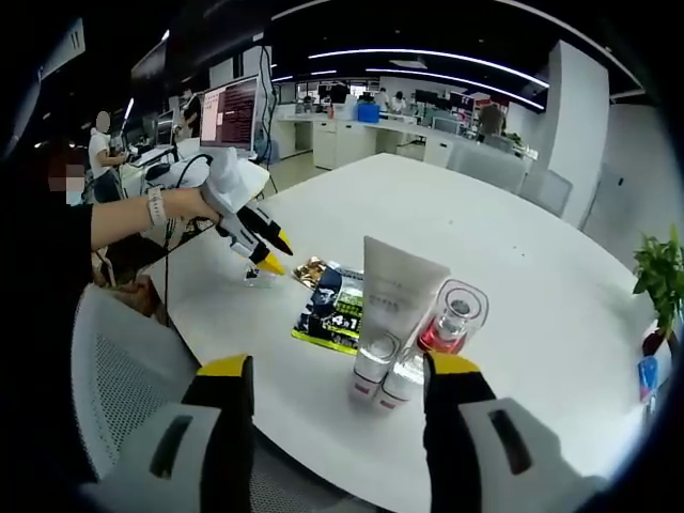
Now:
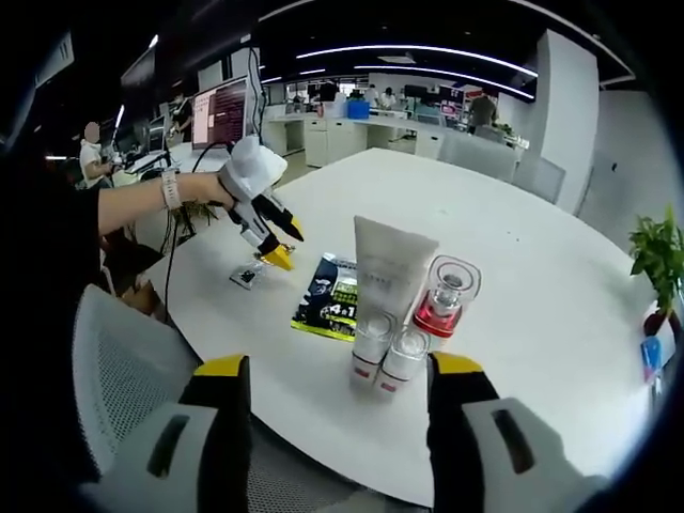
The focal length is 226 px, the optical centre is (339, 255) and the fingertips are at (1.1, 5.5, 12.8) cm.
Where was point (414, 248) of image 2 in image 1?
[423, 273]
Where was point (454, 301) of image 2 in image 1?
[460, 328]
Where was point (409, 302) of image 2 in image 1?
[415, 325]
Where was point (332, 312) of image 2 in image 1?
[334, 323]
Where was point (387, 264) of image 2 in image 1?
[395, 287]
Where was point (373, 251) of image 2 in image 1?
[382, 273]
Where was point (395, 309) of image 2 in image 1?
[400, 332]
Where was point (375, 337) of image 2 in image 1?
[378, 358]
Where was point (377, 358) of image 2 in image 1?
[378, 378]
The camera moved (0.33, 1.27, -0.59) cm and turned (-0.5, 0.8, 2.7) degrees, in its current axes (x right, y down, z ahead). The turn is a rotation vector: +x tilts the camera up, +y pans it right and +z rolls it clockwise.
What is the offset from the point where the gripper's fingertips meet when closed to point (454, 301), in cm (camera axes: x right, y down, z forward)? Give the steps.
Match in image 1: (460, 328)
Lens distortion: too large to triangulate
Depth: about 14.2 cm
Right of the camera: about 8.1 cm
Down from the camera: about 3.2 cm
Offset = (right, down, depth) - fingertips = (8.1, 3.2, 14.2) - (1.1, 5.5, 12.8) = (7.0, -2.3, 1.4) cm
Would the fingertips close on that exact spot? no
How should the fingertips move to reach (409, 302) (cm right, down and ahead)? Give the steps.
Match in image 1: (415, 325)
Lens distortion: too large to triangulate
Depth: about 16.4 cm
Right of the camera: about 5.3 cm
Down from the camera: about 3.6 cm
Offset = (right, down, depth) - fingertips = (5.3, 3.6, 16.4) - (1.1, 5.5, 12.8) = (4.2, -1.9, 3.6) cm
Would the fingertips close on that exact spot? no
